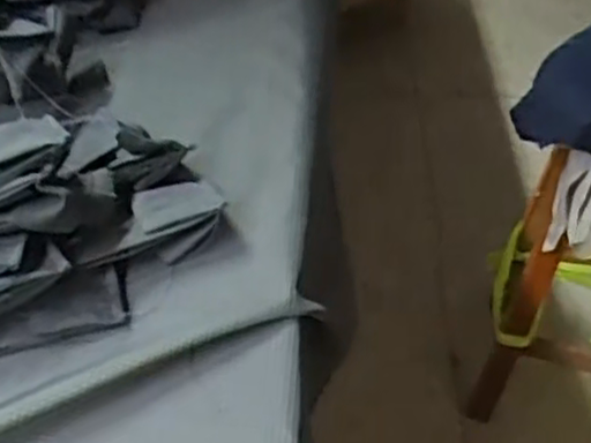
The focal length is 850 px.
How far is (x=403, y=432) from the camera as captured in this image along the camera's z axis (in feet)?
4.719

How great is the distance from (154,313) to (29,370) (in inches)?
2.82

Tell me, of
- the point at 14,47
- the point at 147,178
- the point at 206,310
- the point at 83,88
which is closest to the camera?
the point at 206,310

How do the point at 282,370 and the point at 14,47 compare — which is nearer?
the point at 282,370

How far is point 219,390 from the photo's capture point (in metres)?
0.443

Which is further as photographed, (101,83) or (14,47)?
(101,83)

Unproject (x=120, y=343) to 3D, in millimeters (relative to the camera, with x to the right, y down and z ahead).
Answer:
(-95, 66, 464)

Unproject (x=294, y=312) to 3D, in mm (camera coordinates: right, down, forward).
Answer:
(0, 52, 485)

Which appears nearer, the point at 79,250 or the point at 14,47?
the point at 79,250

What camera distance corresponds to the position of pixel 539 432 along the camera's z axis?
1.464m

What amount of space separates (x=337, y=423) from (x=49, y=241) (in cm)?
98.8

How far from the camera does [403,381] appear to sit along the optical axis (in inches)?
57.16

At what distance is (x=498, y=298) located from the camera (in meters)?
1.362

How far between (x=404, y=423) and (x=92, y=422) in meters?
1.082

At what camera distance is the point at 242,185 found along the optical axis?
557 millimetres

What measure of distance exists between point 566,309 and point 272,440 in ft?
3.588

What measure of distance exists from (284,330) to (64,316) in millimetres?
123

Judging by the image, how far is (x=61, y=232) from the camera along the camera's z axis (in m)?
0.486

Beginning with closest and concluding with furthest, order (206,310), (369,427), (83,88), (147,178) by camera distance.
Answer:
(206,310) → (147,178) → (83,88) → (369,427)

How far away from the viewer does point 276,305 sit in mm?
482

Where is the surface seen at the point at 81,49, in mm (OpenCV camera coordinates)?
(-177, -143, 702)

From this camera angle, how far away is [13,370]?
1.483 feet

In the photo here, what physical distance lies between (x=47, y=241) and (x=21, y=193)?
0.110 ft
